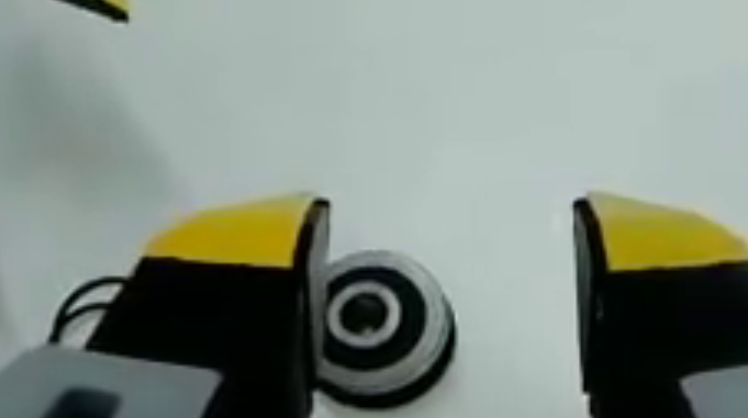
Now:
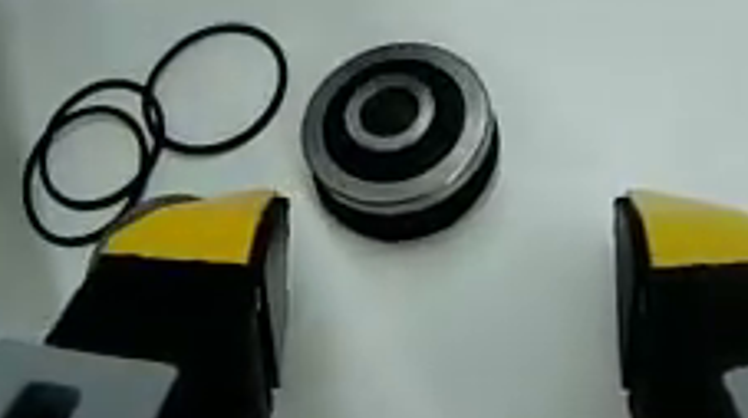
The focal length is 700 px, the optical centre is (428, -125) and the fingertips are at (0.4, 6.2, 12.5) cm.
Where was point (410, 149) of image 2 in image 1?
[383, 345]
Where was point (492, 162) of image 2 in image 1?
[453, 340]
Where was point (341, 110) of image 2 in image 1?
[324, 310]
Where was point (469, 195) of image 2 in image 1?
[437, 371]
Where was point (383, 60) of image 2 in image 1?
[356, 268]
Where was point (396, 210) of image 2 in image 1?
[375, 391]
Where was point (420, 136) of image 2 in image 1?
[390, 335]
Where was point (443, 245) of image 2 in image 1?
[416, 406]
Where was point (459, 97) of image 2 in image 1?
[420, 298]
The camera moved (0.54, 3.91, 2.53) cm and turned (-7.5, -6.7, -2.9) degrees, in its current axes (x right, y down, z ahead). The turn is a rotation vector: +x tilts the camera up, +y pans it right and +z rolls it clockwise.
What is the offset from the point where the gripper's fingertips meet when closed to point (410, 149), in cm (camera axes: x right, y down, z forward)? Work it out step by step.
In image 1: (383, 345)
Lens distortion: too large to triangulate
Depth ≈ 13.3 cm
Right of the camera ≈ -0.4 cm
Down from the camera ≈ 5.5 cm
From the fingertips = (right, down, depth) - fingertips = (-0.4, 5.5, 13.3) - (0.4, 6.2, 12.5) = (-0.8, -0.7, 0.8) cm
Between the fingers? maybe
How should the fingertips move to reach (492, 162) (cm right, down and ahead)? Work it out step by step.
In image 1: (453, 340)
Lens distortion: too large to triangulate
Depth ≈ 14.0 cm
Right of the camera ≈ 1.4 cm
Down from the camera ≈ 6.1 cm
From the fingertips = (right, down, depth) - fingertips = (1.4, 6.1, 14.0) - (0.4, 6.2, 12.5) = (1.0, -0.1, 1.5) cm
Between the fingers? maybe
